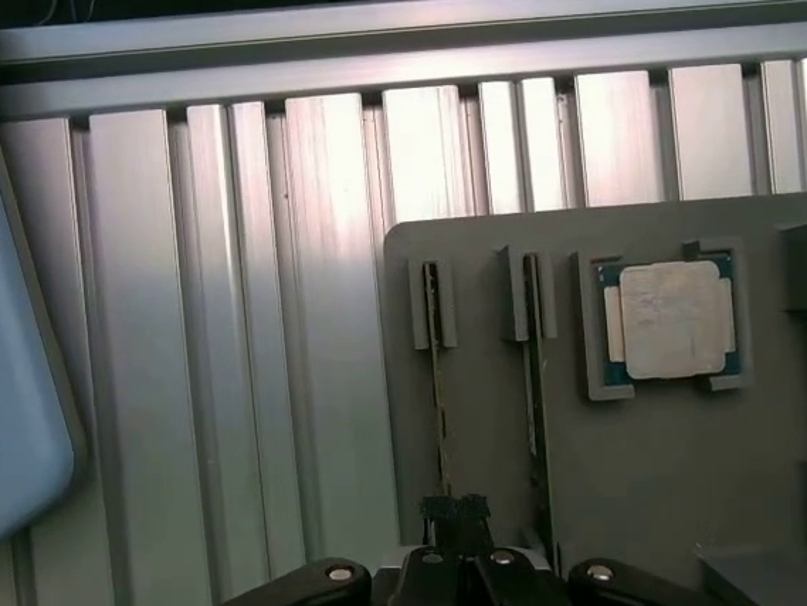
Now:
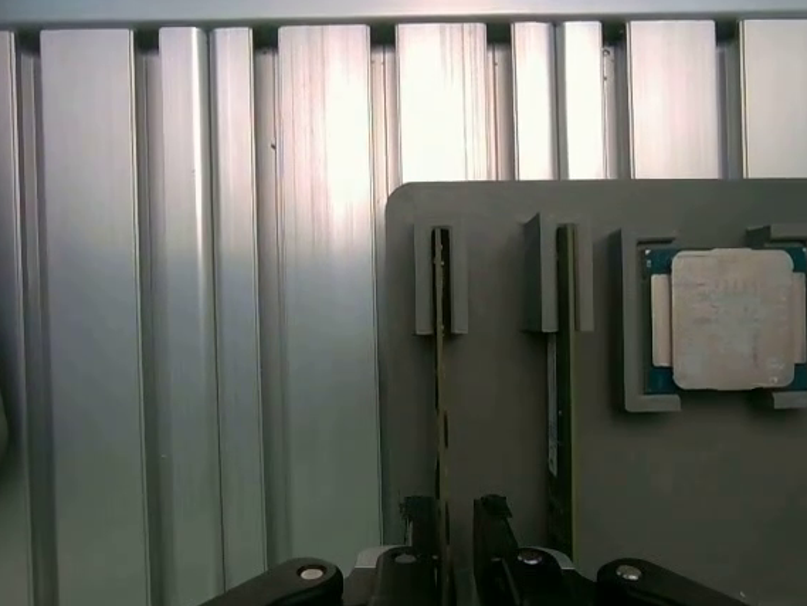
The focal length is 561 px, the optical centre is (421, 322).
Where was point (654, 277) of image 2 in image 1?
[606, 289]
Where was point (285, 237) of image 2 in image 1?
[302, 272]
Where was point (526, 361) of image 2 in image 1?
[507, 363]
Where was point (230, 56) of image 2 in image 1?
[246, 124]
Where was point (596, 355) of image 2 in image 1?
[564, 354]
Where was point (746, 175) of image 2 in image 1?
[681, 197]
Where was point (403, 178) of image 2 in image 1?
[396, 216]
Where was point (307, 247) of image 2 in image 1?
[320, 278]
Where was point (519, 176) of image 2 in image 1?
[493, 206]
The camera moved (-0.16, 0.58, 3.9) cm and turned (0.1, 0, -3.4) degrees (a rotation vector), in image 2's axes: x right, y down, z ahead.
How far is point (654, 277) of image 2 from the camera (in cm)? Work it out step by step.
Same point in image 1: (606, 289)
Lens distortion: small
Without the rotation = (606, 289) rotated by (-0.1, 0, 3.4) degrees = (608, 301)
Parallax in x = 608 − 654 = -46 px
Pixels from centre = 608 − 421 = 187 px
Depth = (focal length × move right − pixels from centre × move ahead) / parallax = (561 × (-0.16) − 187 × 3.9) / (-46) = (-89.76 − 729.3) / (-46) = -819.06 / (-46) = 17.8 cm
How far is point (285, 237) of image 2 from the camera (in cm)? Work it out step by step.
Same point in image 1: (302, 272)
Lens distortion: small
Without the rotation = (302, 272) rotated by (-0.1, 0, 3.4) degrees = (305, 266)
Parallax in y = 266 − 237 = 29 px
Pixels from centre = 266 − 322 = -56 px
Depth = (focal length × move down − pixels from centre × move ahead) / parallax = (561 × 0.58 − (-56) × 3.9) / 29 = (325.38 − (-218.4)) / 29 = 543.78 / 29 = 18.8 cm
